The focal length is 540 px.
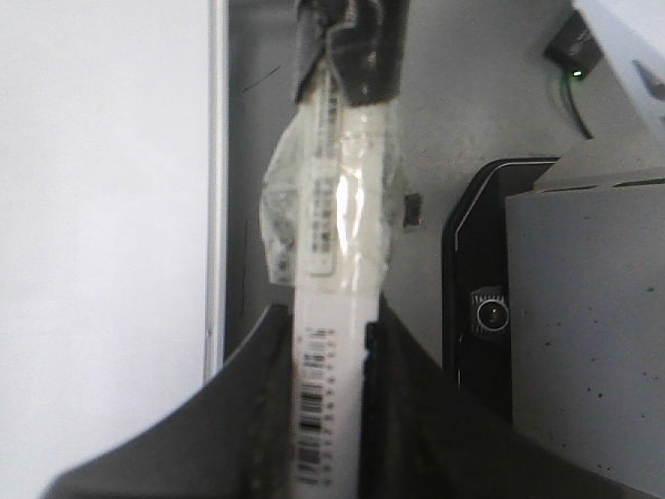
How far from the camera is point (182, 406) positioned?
0.252 ft

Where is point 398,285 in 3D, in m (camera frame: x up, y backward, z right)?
(-0.070, -1.059, 0.128)

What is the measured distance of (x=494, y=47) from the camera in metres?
1.060

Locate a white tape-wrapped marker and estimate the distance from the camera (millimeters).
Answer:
(328, 217), 97 millimeters

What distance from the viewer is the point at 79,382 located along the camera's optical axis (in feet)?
1.111

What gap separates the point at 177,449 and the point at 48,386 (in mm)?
305

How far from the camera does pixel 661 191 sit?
20.20 inches

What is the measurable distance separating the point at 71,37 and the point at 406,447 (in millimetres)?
347

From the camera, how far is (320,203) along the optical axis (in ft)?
0.319

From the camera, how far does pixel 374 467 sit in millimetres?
97

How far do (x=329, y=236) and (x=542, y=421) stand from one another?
0.730 meters

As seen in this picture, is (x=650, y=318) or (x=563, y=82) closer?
(x=650, y=318)

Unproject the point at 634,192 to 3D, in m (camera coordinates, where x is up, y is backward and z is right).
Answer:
(0.058, -0.549, 0.304)

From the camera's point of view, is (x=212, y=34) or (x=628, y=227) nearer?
(x=212, y=34)

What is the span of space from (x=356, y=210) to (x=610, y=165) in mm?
728

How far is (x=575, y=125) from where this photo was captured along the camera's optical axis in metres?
1.030

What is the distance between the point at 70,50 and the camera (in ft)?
1.092

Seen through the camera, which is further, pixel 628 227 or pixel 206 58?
pixel 628 227
